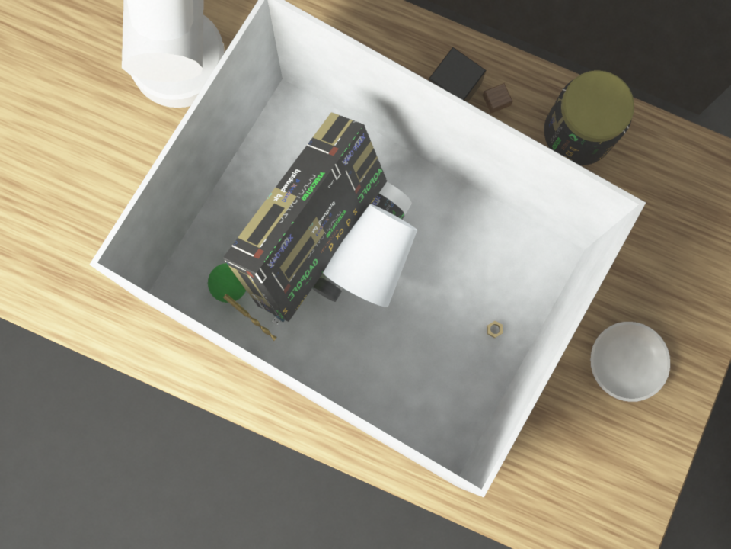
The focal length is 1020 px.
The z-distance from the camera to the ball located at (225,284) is 108.1 cm.
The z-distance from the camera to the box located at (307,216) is 95.9 cm.
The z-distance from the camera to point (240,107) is 106.5 cm.
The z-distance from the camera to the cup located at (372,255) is 99.9 cm.
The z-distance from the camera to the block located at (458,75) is 112.2 cm.
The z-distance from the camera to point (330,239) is 100.8 cm.
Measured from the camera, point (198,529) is 181.1 cm away.
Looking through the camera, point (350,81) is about 104.2 cm away.
